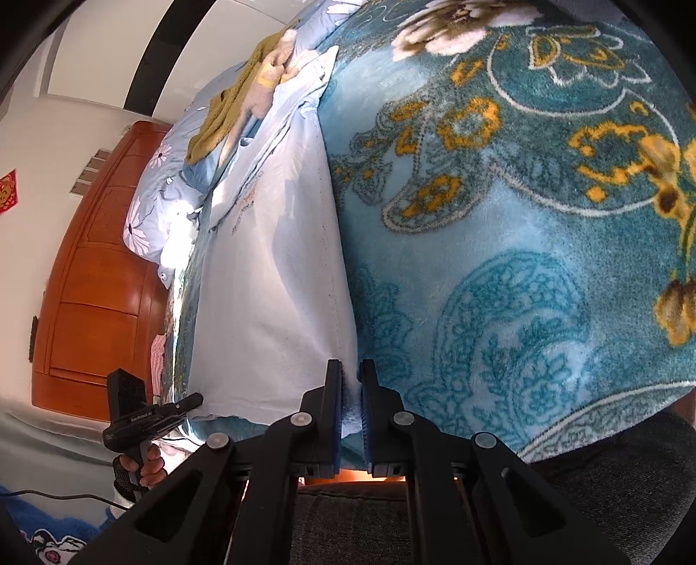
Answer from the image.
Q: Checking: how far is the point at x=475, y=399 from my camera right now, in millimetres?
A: 90 mm
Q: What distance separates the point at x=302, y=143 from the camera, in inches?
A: 9 in
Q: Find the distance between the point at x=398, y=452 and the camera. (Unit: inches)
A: 3 in
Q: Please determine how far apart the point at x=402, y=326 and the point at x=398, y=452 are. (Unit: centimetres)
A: 6 cm
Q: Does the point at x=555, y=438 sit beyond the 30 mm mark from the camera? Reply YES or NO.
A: YES
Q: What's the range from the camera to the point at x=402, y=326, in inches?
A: 5 in
